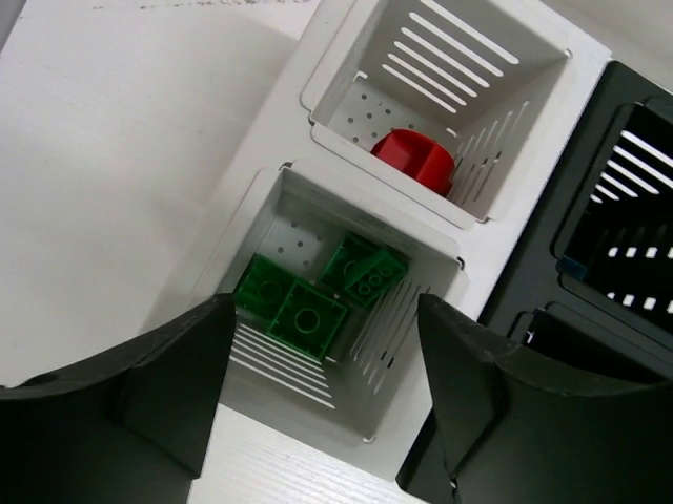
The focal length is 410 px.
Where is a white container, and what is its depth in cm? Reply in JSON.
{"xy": [485, 76], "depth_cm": 19.0}
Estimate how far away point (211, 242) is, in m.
0.141
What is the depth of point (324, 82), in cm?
14.5
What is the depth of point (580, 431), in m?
0.051
